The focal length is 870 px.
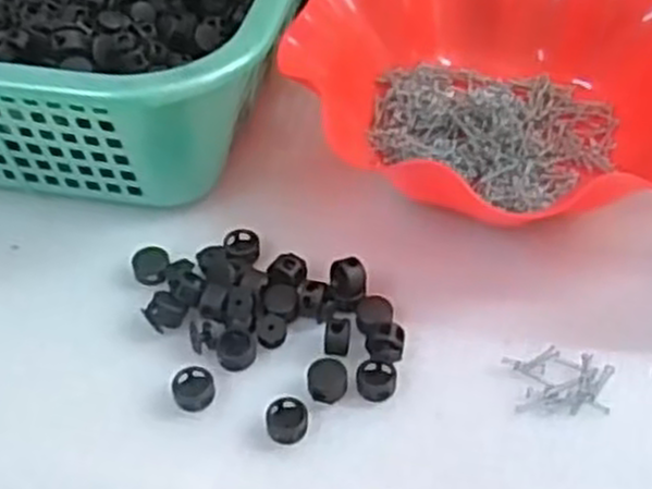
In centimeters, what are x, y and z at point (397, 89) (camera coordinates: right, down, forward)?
(4.1, -8.9, 49.5)

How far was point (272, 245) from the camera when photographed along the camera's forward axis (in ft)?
1.414

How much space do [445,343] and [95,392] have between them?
0.153 m

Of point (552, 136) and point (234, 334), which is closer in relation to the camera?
point (234, 334)

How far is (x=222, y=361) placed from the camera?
385mm

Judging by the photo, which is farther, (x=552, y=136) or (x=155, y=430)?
(x=552, y=136)

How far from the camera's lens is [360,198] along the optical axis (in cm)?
45.8

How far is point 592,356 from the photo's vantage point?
1.247ft

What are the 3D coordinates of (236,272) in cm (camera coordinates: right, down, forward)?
(-4.1, 1.3, 40.4)

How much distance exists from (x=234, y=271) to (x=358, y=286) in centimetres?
5.8

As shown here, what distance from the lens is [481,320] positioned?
15.73 inches

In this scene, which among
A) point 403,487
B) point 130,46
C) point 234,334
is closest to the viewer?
point 403,487

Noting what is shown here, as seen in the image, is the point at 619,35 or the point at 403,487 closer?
the point at 403,487

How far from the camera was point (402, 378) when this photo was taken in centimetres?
37.8

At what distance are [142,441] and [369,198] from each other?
0.172 m

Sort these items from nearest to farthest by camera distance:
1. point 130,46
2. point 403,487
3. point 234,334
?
1. point 403,487
2. point 234,334
3. point 130,46

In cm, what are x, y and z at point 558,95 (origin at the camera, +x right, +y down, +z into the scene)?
(13.7, -8.8, 50.1)

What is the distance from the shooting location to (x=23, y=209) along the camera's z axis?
44.9cm

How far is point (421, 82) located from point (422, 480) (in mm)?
237

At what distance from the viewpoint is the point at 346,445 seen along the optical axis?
36.2 cm

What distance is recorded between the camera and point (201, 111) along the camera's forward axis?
420mm

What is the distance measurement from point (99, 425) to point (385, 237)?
16.2 cm

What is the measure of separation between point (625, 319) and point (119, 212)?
0.828 feet
